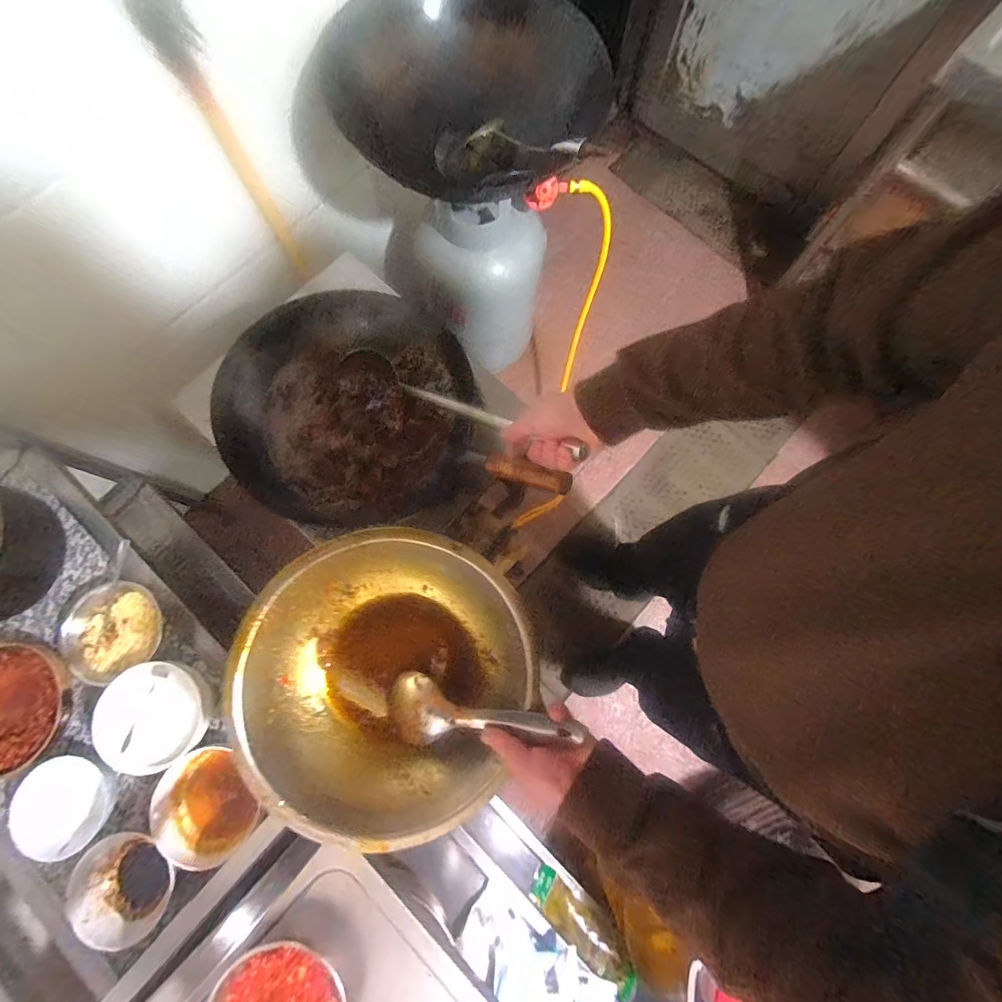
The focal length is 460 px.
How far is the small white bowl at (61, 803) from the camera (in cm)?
61.6
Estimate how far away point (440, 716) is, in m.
0.472
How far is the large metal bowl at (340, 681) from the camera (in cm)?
49.4
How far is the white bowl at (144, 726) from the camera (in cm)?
65.3
